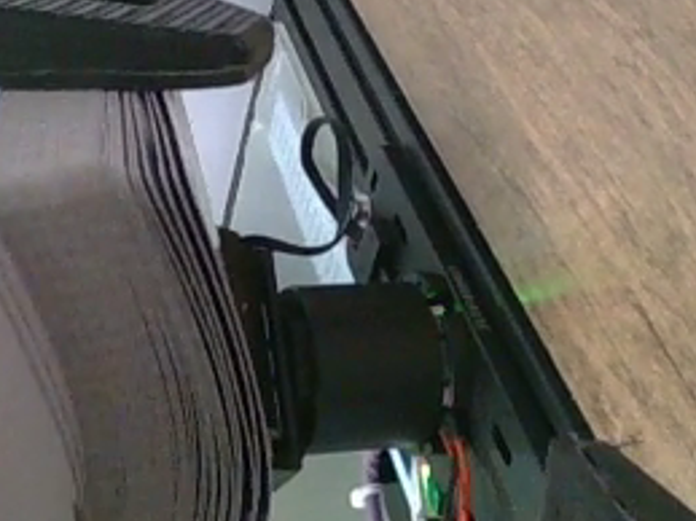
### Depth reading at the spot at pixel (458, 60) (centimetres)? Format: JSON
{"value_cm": 41.2}

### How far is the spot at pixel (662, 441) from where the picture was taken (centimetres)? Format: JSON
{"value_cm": 30.7}

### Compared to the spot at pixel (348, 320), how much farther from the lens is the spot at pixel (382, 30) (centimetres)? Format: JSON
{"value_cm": 9.4}

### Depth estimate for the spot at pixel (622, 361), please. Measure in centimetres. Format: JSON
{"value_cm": 32.2}

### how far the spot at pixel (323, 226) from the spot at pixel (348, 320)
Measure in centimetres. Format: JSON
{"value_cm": 17.5}

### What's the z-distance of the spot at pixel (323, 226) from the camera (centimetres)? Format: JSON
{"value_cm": 55.7}

